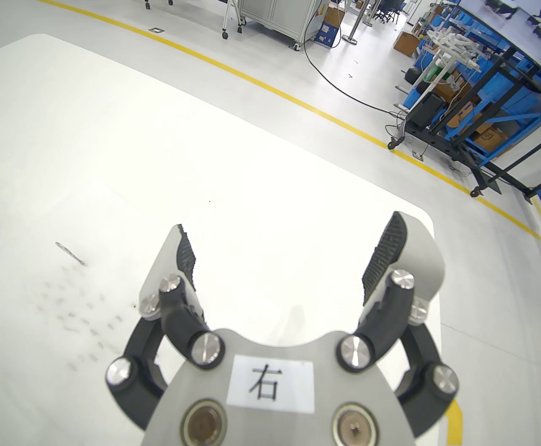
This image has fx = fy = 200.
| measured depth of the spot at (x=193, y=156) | 13 in. |
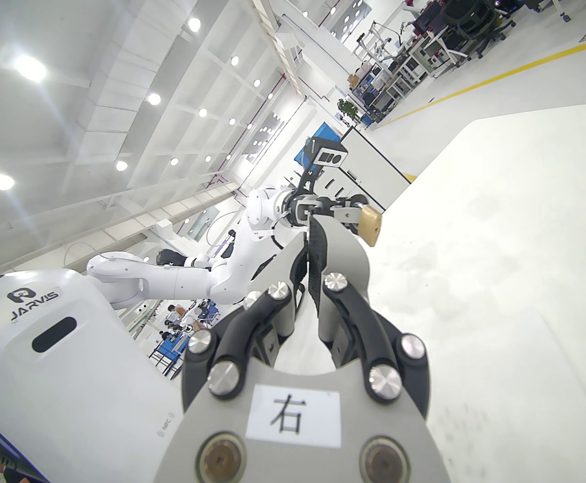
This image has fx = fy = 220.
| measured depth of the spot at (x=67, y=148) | 106 in. |
